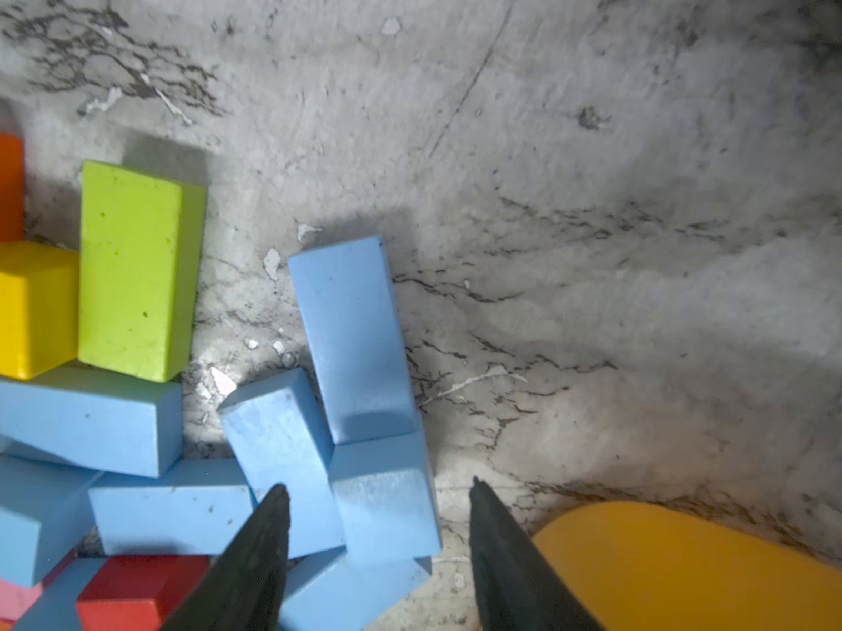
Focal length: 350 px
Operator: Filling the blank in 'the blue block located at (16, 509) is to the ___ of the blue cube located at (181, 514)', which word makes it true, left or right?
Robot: left
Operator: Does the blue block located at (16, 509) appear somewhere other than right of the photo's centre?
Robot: yes
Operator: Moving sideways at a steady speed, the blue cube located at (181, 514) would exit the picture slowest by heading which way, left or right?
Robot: right
